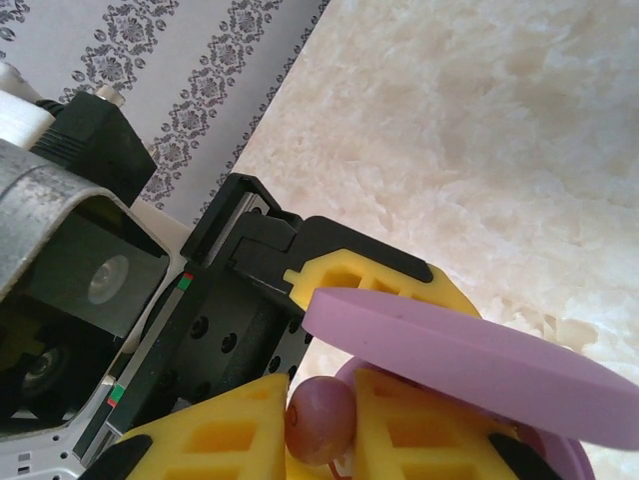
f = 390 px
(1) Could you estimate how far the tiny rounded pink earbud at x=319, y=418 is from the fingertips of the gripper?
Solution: 13 millimeters
